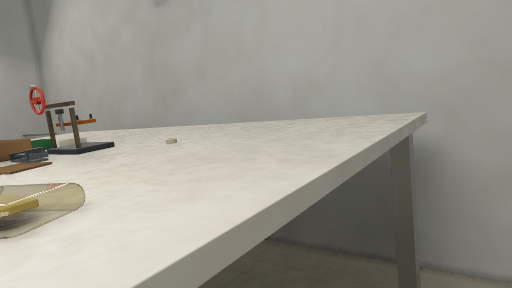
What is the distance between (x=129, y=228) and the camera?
43.8cm

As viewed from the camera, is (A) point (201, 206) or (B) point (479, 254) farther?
(B) point (479, 254)

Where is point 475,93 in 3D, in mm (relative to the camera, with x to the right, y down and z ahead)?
(910, -209, 1475)

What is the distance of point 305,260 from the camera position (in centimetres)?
193.3

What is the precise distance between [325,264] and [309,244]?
22.5cm

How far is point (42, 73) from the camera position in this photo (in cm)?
350.2

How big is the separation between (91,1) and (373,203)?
102.71 inches

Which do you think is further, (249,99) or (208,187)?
(249,99)

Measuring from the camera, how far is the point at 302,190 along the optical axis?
0.539m

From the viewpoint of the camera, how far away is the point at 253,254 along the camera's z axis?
6.815ft

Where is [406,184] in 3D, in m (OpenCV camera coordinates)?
(0.569, 0.153, 1.344)

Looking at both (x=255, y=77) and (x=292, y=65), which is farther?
(x=255, y=77)

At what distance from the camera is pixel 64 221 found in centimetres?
49.8

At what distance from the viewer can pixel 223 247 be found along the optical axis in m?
0.389

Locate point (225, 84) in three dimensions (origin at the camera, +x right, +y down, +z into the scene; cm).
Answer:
(-19.0, -37.1, 221.9)

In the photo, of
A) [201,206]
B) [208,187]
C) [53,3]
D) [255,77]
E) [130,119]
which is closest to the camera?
[201,206]

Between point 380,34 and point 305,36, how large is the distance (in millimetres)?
386

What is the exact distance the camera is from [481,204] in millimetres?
1537

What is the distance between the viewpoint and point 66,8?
3062 mm

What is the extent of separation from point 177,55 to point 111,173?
5.667 feet

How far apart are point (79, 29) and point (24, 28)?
84.4 centimetres

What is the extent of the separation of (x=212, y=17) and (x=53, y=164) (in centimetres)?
141.6

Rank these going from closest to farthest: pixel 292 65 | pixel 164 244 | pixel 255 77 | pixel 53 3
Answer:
pixel 164 244 → pixel 292 65 → pixel 255 77 → pixel 53 3
